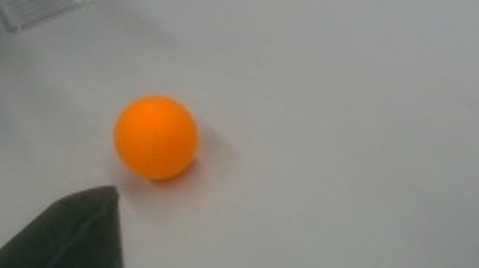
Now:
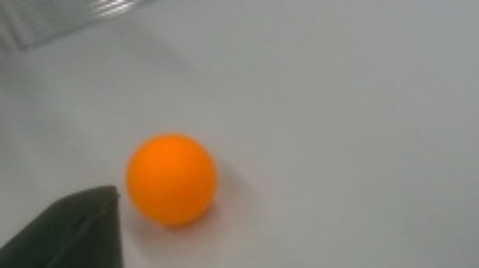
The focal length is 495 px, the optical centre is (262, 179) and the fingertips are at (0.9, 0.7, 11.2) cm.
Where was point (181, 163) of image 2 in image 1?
[165, 122]
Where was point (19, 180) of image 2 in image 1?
[16, 150]
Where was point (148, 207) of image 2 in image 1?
[135, 163]
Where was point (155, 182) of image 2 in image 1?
[141, 140]
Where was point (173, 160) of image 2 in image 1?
[158, 119]
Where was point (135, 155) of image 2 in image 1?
[122, 114]
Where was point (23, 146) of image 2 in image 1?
[19, 120]
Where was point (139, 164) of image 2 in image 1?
[126, 122]
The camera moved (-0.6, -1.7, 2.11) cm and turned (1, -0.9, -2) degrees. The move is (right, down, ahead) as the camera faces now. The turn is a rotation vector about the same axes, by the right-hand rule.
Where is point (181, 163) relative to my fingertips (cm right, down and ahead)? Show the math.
In image 1: (165, 122)
Lens distortion: small
Corrected for the turn = (165, 122) rotated by (-1, 0.9, 2) degrees = (175, 128)
Parallax in y = 128 − 163 = -35 px
Pixels from centre = 128 − 179 = -51 px
Depth = (focal length × move down − pixels from centre × move ahead) / parallax = (495 × (-1.7) − (-51) × 2.11) / (-35) = (-841.5 − (-107.61)) / (-35) = -733.89 / (-35) = 21.0 cm
Right of the camera = (x − centre x) × depth / focal length = (181 − 262) × 21.0 / 495 = -3.4 cm
Down from the camera = (y − centre y) × depth / focal length = (163 − 179) × 21.0 / 495 = -0.7 cm
From the fingertips = (right, down, depth) − fingertips = (-3.4, -0.7, 21.0) − (0.9, 0.7, 11.2) = (-4.3, -1.4, 9.8) cm
Would closing now pinch that exact spot? no
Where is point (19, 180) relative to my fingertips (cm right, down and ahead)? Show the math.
In image 1: (16, 150)
Lens distortion: small
Corrected for the turn = (16, 150) rotated by (-1, 0.9, 2) degrees = (27, 150)
Parallax in y = 150 − 180 = -30 px
Pixels from centre = 150 − 179 = -29 px
Depth = (focal length × move down − pixels from centre × move ahead) / parallax = (495 × (-1.7) − (-29) × 2.11) / (-30) = (-841.5 − (-61.19)) / (-30) = -780.31 / (-30) = 26.0 cm
Right of the camera = (x − centre x) × depth / focal length = (19 − 262) × 26.0 / 495 = -12.8 cm
Down from the camera = (y − centre y) × depth / focal length = (180 − 179) × 26.0 / 495 = 0.1 cm
From the fingertips = (right, down, depth) − fingertips = (-12.8, 0.1, 26.0) − (0.9, 0.7, 11.2) = (-13.7, -0.6, 14.8) cm
Would closing now pinch that exact spot? no
